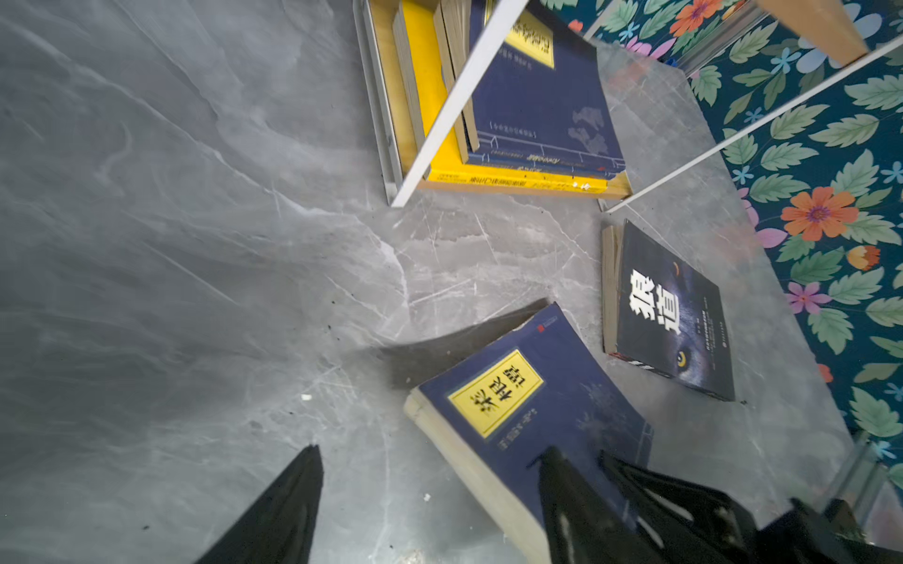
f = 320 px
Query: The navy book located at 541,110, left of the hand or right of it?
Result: Right.
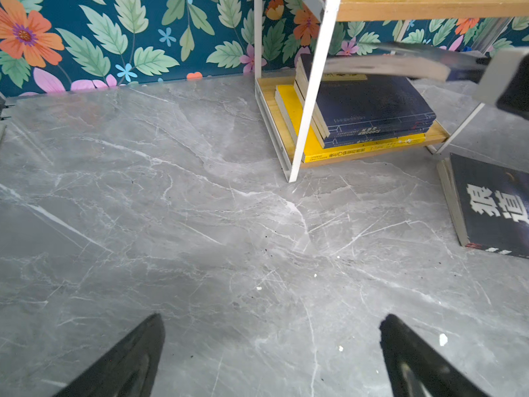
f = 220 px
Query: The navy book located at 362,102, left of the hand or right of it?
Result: Right.
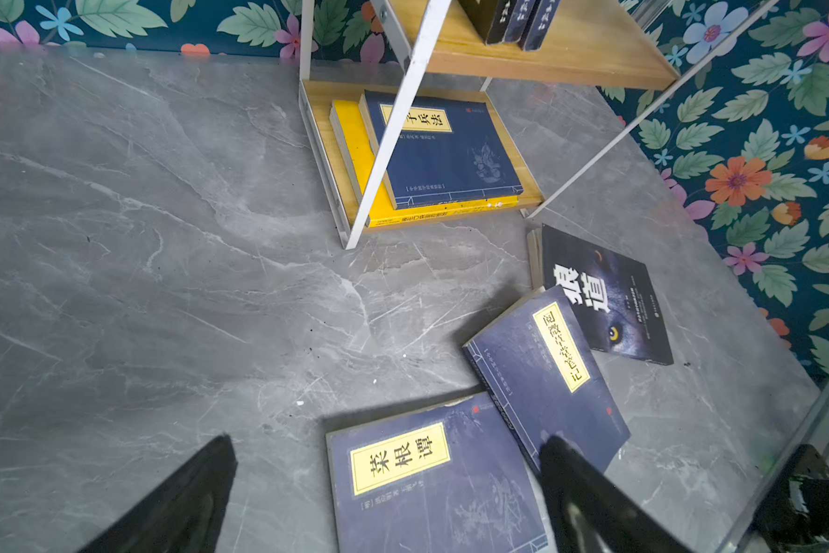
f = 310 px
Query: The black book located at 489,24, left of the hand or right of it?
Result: Right.
